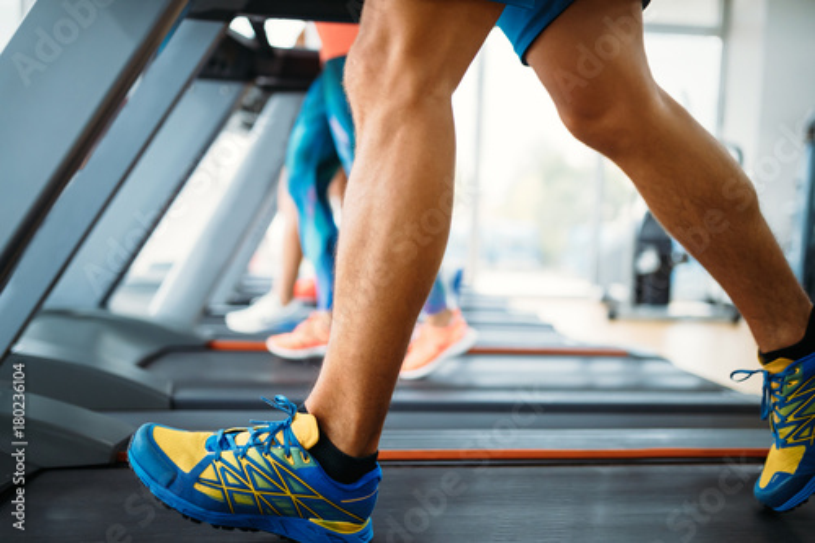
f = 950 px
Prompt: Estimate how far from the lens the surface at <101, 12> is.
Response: 1.50 metres.

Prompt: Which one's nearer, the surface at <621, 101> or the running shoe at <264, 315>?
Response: The surface at <621, 101>.

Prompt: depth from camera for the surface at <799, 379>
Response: 1.43 metres.

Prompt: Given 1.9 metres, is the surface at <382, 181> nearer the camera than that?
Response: Yes.

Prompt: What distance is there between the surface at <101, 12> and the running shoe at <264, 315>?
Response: 1.57 metres.

